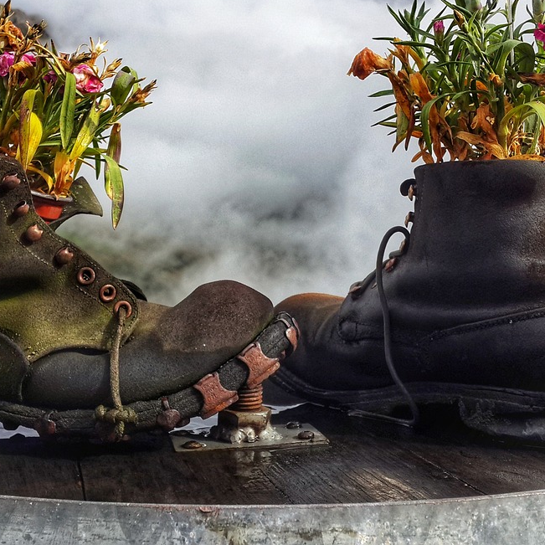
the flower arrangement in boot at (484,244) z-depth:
902 millimetres
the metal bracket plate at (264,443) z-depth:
869 millimetres
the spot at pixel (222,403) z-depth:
851 millimetres
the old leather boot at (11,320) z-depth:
843 millimetres
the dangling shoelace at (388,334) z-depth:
931 millimetres
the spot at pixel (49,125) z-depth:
888 millimetres
